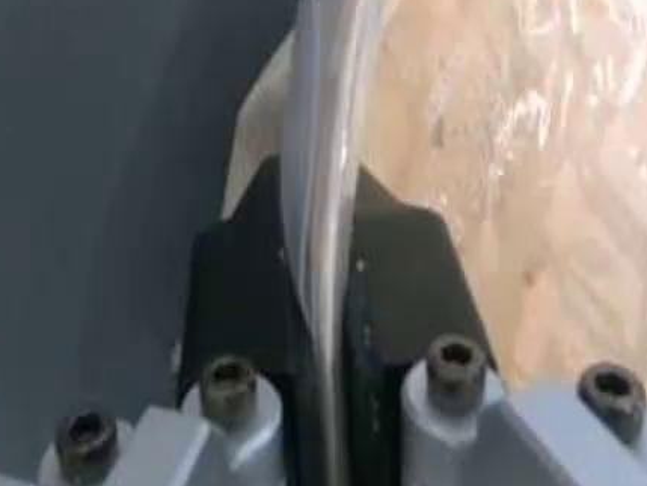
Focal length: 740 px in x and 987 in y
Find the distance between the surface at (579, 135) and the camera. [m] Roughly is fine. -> 0.22 metres or so.
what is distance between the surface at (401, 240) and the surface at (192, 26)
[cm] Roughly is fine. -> It's about 7 centimetres.
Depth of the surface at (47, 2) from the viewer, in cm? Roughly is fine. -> 13 centimetres or so.
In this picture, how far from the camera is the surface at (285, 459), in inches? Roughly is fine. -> Approximately 4 inches.
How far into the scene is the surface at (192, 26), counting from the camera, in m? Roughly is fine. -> It's 0.16 metres away.
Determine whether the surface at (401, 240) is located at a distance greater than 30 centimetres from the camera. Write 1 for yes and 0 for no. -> 0
